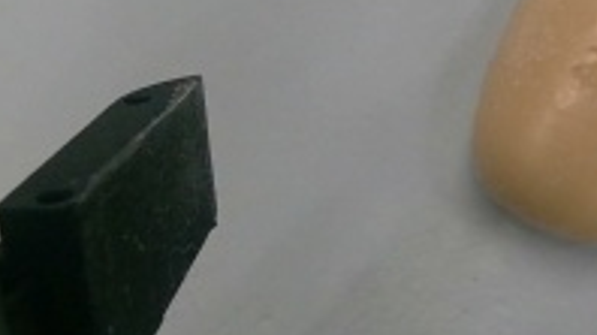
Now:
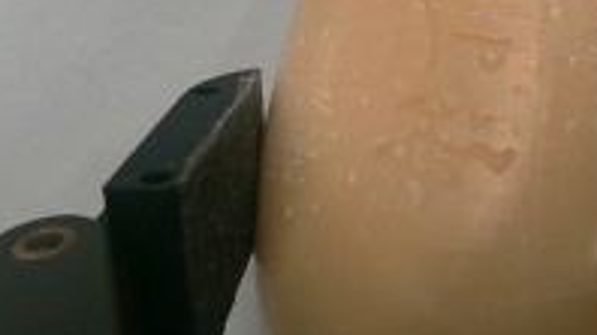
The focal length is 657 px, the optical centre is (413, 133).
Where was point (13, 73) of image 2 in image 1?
out of view
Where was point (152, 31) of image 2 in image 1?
out of view
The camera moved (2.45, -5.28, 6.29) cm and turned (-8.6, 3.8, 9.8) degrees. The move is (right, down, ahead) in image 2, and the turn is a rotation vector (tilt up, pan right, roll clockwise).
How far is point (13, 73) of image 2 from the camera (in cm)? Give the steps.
Same point in image 1: out of view, so can't triangulate
Depth by eye: about 12.9 cm
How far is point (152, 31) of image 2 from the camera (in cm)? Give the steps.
Same point in image 1: out of view, so can't triangulate
Depth by eye: about 13.0 cm
